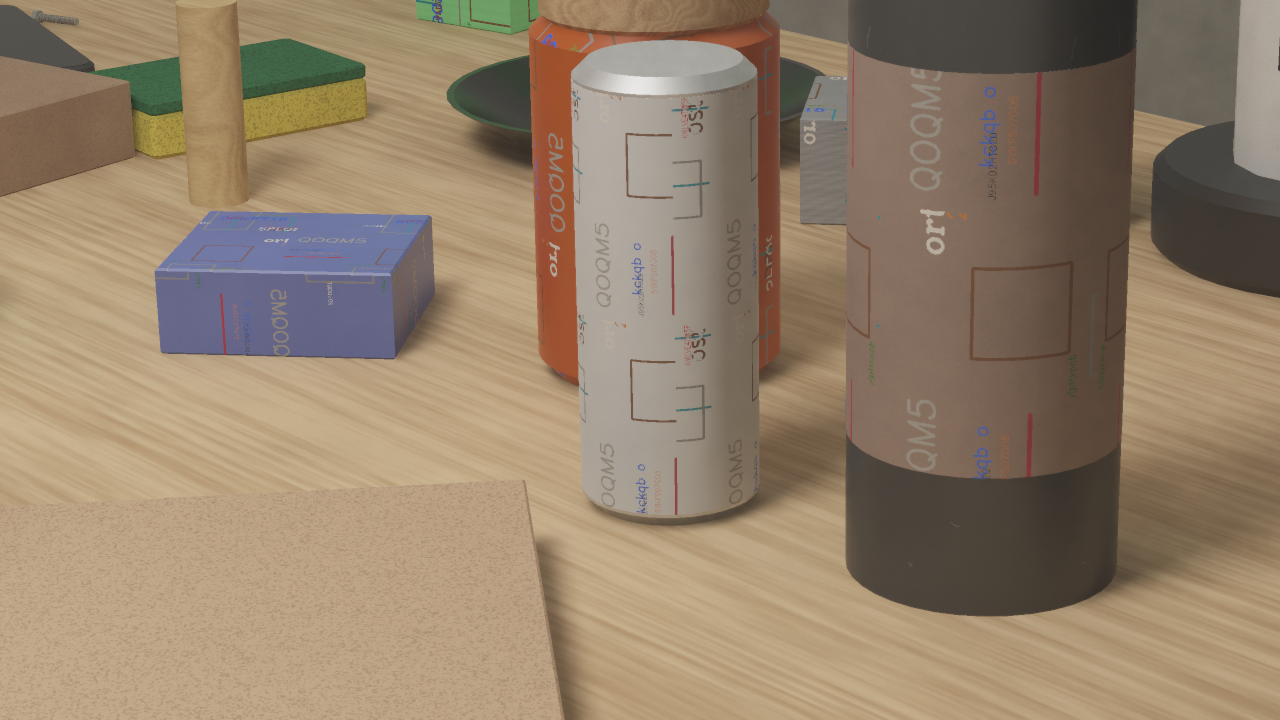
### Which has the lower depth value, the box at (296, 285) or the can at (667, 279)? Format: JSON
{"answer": "can"}

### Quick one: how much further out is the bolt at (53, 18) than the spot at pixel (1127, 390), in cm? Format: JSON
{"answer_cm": 53.8}

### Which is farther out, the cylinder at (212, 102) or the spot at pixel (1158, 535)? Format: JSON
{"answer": "cylinder at (212, 102)"}

